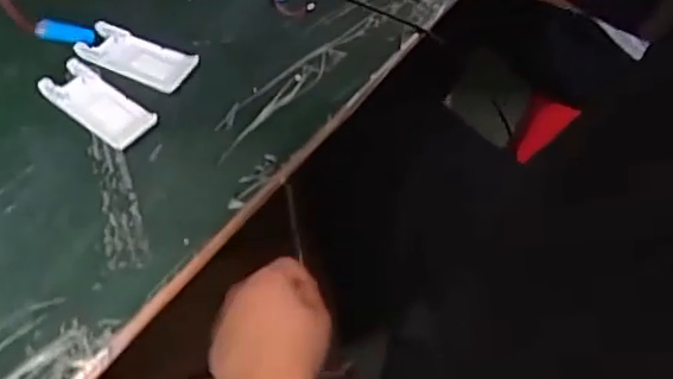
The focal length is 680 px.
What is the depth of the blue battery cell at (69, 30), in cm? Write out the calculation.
Edge pixels: (35, 27), (96, 38)
Actual size ≈ 5.4 cm
Size in the image = sqrt((96 - 35)^2 + (38 - 27)^2) = 62 px
Depth = focal length * actual size / size in the image = 680 * 5.4 / 62 = 59.2 cm
